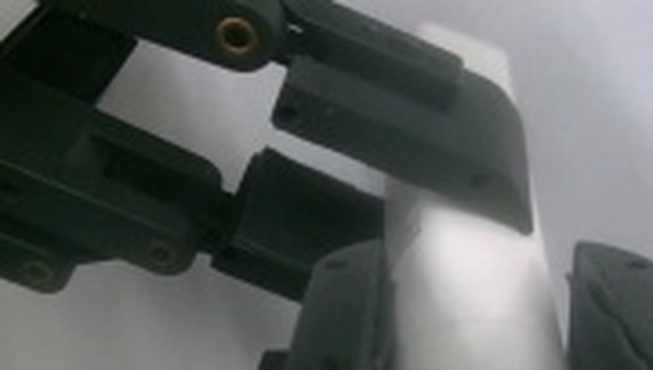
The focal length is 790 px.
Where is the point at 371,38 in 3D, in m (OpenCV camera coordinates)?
(0.006, -0.018, 0.100)

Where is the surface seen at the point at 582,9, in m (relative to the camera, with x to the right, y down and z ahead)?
(0.063, -0.043, 0.194)

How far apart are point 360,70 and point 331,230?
43 millimetres

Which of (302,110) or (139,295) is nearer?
(302,110)

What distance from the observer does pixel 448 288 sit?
0.284 ft

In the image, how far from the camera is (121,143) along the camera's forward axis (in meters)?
0.13

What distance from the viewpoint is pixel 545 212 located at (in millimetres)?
171

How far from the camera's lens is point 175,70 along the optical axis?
21.6cm

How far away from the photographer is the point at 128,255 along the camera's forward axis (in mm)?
132

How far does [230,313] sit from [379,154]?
0.09m

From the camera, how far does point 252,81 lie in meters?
0.21

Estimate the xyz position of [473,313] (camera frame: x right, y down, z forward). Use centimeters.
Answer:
(1.6, 1.4, 8.3)

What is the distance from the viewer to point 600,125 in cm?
17.7

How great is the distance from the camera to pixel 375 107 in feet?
0.32

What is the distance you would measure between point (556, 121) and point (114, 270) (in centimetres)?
11.0

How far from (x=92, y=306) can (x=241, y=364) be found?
41mm

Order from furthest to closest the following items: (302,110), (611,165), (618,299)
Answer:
(611,165) > (302,110) > (618,299)

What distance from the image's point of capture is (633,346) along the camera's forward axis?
0.240 feet

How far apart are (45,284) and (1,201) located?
0.063 feet

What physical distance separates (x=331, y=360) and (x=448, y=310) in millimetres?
18

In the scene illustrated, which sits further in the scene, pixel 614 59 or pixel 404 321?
pixel 614 59

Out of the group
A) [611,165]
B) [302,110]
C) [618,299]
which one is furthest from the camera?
[611,165]
